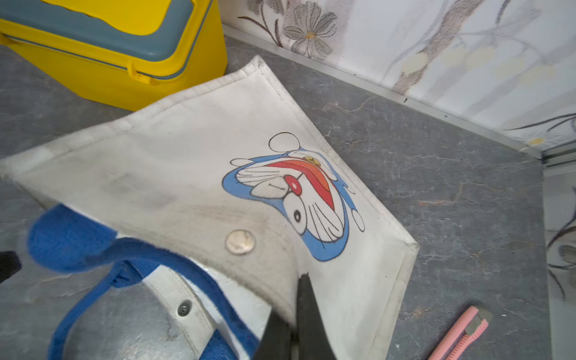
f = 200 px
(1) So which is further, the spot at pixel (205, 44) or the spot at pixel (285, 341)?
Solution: spot at pixel (205, 44)
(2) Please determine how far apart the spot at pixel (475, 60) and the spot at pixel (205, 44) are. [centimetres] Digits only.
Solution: 43.8
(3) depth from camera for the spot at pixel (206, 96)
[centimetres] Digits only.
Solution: 21.6
